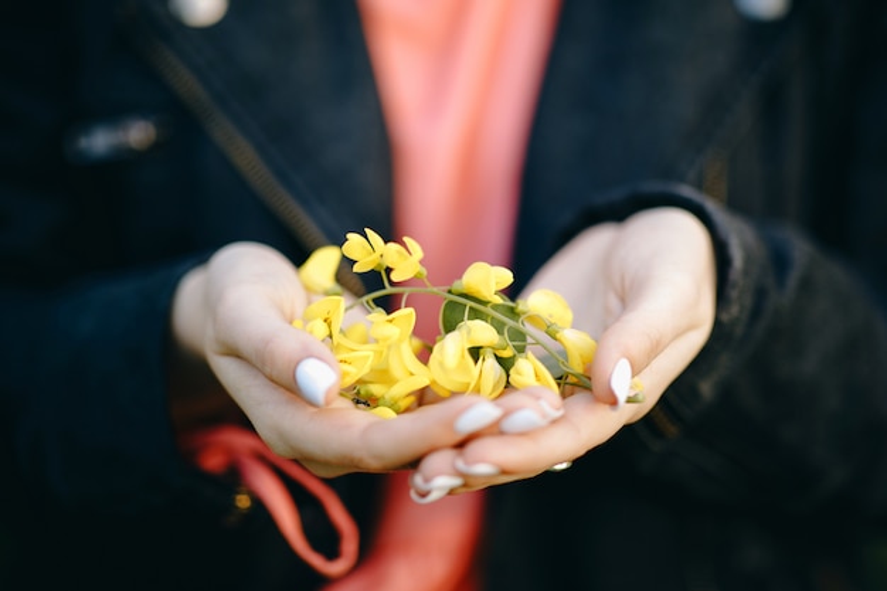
When the zipper @ (240, 153) and the bunch of yellow flowers @ (464, 339) are compared by camera distance, the farther is the zipper.
The depth of the green stem @ (479, 308) is 41.0 cm.
In camera coordinates, pixel (865, 220) has a depth of 64.0 cm.
In this image, the depth of pixel (823, 496) is roughly 57.5 cm.
Measured in 3D, the distance from pixel (792, 47) to the zipper @ (240, 153) is 31.2 cm.
The camera sees pixel (532, 108) at a depth of 65.2 cm.
Seen from the camera, pixel (792, 47) lies at a depth of 62.1 cm.
